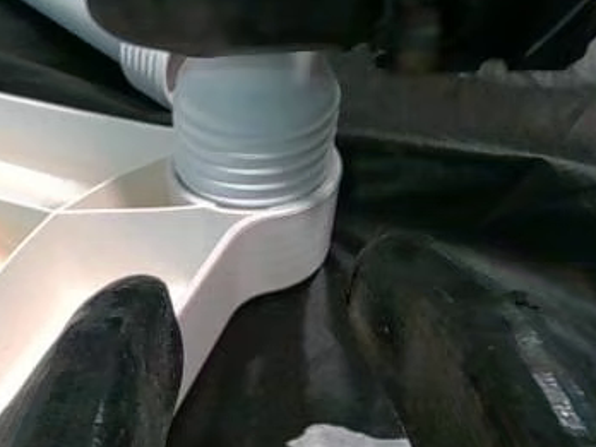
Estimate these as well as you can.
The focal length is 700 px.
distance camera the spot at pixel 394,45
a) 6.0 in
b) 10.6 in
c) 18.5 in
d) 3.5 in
a
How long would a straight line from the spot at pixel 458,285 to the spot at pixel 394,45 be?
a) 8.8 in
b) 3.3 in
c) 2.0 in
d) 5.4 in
b
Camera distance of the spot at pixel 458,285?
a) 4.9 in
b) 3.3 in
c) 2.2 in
b
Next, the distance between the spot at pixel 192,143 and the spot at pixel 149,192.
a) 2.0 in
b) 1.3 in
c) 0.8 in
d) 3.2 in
b
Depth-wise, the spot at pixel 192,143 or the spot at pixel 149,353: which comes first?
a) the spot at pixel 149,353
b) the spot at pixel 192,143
a
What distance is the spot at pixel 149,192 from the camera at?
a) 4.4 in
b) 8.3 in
b
